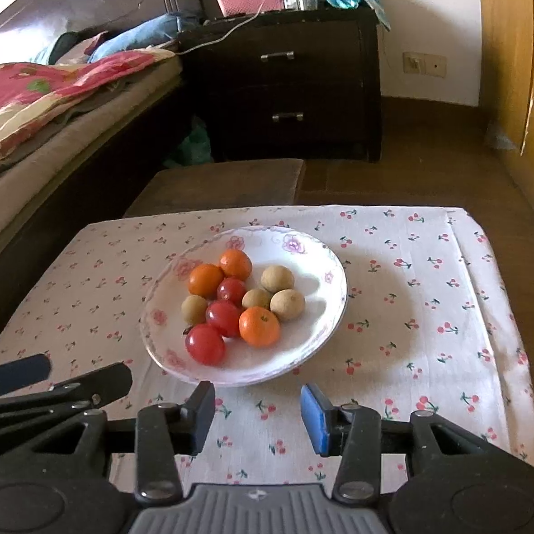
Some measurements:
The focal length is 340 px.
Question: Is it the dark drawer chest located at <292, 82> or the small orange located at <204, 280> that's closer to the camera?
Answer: the small orange

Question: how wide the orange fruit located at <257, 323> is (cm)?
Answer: 3.3 cm

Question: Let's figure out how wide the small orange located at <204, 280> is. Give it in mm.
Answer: 31 mm

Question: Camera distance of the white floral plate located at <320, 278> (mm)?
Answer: 309 mm

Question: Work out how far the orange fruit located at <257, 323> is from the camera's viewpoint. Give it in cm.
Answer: 27.1 cm

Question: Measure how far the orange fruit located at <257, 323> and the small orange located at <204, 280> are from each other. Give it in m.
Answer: 0.078 m

